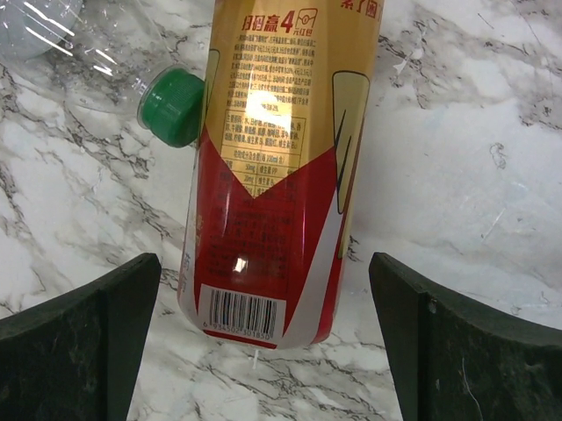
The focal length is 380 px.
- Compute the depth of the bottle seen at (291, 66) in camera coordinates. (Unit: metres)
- I'd say 0.125 metres.
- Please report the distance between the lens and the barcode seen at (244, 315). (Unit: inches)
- The camera is 5.5 inches from the barcode seen at (244, 315).
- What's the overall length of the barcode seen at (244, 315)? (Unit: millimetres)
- Somewhere around 28 millimetres.
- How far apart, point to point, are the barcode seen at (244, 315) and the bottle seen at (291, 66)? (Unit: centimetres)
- ~8.9 centimetres
